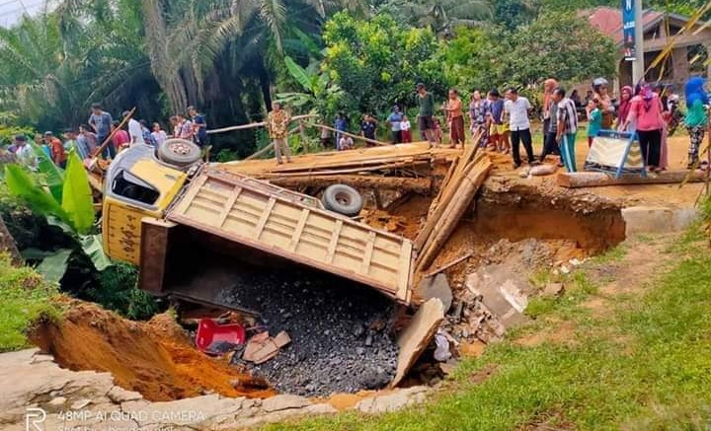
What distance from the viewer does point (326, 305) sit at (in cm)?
884

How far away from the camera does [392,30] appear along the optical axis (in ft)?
59.4

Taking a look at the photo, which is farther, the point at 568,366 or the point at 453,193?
the point at 453,193

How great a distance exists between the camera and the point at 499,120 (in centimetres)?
1189

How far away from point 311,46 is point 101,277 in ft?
40.8

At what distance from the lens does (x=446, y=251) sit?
11.2 meters

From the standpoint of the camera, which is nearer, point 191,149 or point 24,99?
point 191,149

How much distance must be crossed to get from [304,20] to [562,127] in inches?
580

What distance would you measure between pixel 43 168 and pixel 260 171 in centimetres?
393

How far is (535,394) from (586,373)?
0.51m

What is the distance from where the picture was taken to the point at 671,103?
510 inches

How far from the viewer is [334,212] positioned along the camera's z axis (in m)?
9.88

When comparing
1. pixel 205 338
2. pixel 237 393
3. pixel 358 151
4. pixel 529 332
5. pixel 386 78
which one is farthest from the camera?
pixel 386 78

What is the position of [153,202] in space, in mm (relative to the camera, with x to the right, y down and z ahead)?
(-2833, -180, 8930)

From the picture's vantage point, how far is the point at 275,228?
8.52 meters

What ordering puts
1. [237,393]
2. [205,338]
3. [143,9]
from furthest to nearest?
[143,9], [205,338], [237,393]

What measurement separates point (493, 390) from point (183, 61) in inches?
757

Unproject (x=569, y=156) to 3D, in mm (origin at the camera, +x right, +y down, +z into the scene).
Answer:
(3311, -918, 9859)

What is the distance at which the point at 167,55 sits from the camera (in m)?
21.5

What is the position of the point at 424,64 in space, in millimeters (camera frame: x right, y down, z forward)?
(1882, -4142, 17453)

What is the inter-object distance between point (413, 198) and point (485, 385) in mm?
8137

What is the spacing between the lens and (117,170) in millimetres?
9016

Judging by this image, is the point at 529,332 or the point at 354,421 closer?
the point at 354,421
